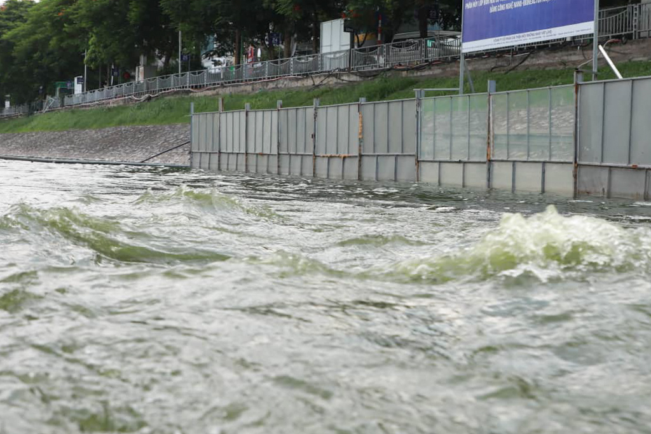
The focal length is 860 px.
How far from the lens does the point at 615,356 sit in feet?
17.4

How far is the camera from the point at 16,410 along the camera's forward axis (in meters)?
4.34

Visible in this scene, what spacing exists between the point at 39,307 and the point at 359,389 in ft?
10.4

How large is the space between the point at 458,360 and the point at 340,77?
4357 cm

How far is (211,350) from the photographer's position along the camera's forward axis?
5441mm

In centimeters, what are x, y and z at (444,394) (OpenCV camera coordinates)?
(64, 96, 463)

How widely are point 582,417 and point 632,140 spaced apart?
60.0ft

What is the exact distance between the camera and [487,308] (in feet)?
22.0

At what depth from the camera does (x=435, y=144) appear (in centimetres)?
2869

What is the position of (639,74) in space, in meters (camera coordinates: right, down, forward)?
(10.68, -4.84, 28.59)

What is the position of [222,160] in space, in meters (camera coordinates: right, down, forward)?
(-5.40, -2.99, 45.30)

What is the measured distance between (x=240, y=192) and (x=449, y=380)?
19.5m

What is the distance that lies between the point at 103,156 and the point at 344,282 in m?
55.9

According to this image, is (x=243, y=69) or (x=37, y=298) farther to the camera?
(x=243, y=69)

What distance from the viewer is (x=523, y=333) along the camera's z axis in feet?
19.3

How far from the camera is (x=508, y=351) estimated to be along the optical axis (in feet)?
17.9

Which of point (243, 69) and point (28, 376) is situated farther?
point (243, 69)

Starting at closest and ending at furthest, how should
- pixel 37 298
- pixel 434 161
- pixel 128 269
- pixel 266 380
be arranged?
pixel 266 380 < pixel 37 298 < pixel 128 269 < pixel 434 161

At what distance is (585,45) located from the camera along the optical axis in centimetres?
3267

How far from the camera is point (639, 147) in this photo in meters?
21.0

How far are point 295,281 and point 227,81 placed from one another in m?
54.6

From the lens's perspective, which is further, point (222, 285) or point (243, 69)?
point (243, 69)

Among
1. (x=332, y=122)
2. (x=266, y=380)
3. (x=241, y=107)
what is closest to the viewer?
(x=266, y=380)
